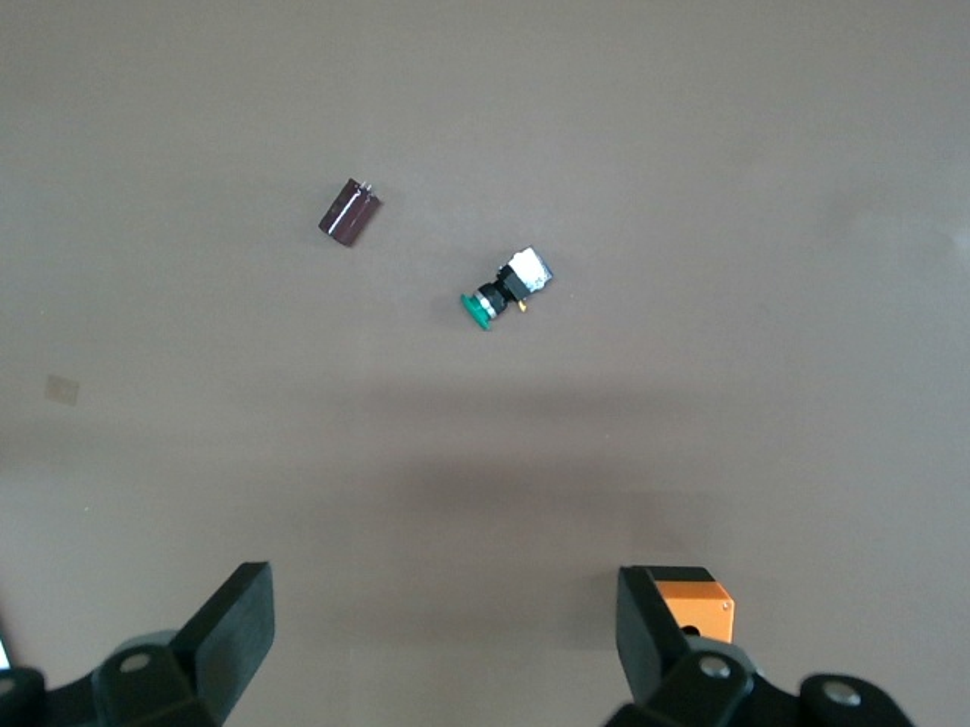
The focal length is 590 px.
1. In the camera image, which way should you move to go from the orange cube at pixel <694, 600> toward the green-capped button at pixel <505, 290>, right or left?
left
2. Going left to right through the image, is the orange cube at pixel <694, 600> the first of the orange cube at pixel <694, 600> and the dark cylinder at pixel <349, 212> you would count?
no
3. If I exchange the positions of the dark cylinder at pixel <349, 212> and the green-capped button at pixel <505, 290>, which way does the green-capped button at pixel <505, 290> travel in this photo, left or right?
left
